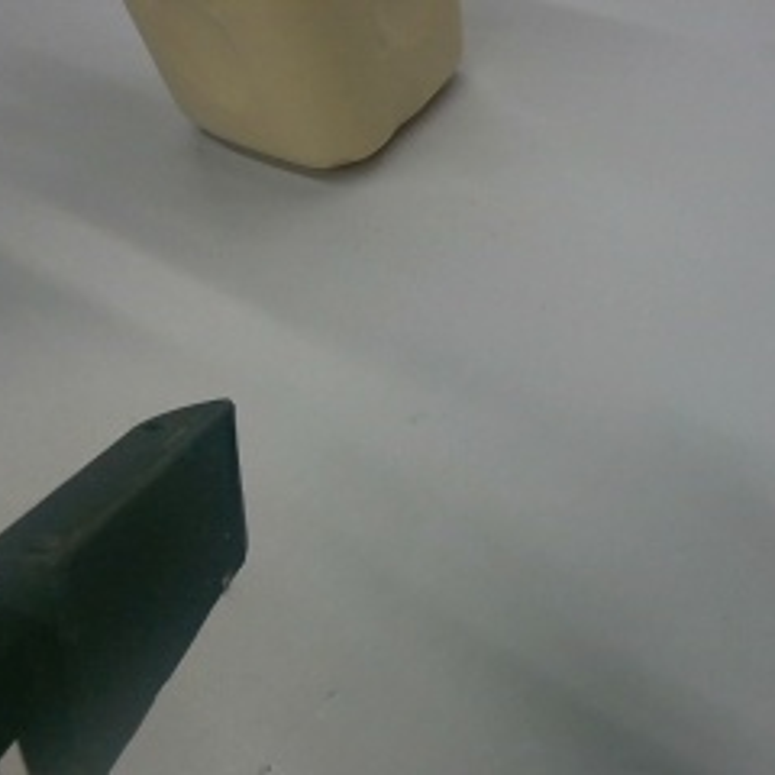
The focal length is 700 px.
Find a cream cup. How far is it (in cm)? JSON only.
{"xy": [298, 72], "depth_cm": 19.2}
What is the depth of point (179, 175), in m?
0.236
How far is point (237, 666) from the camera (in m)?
0.143
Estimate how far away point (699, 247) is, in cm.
19.6
